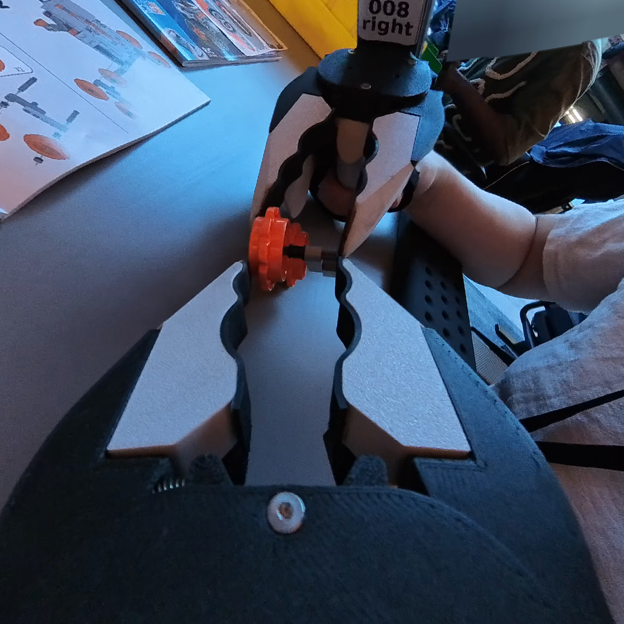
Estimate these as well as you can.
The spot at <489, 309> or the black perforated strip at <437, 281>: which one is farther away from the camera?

The spot at <489, 309>.

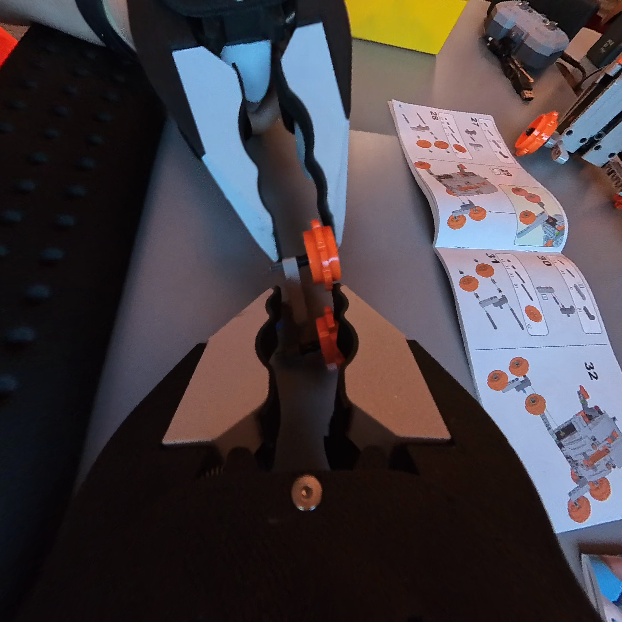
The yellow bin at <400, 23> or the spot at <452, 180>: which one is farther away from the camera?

The yellow bin at <400, 23>.

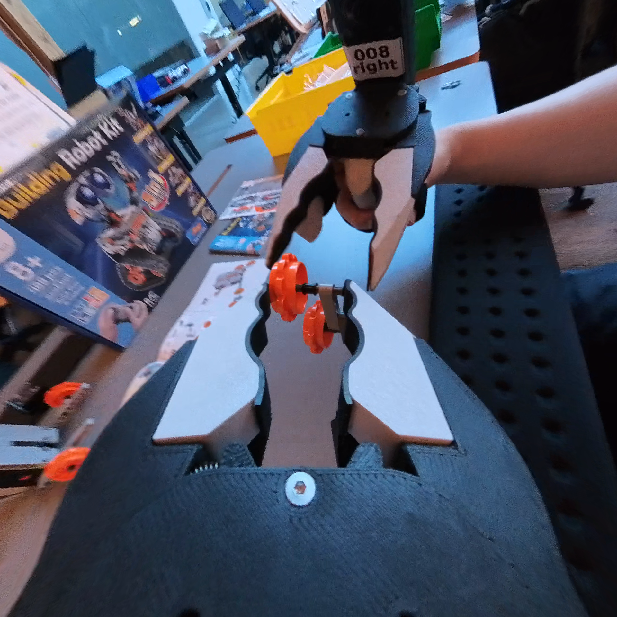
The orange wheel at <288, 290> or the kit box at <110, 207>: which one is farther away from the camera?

The kit box.

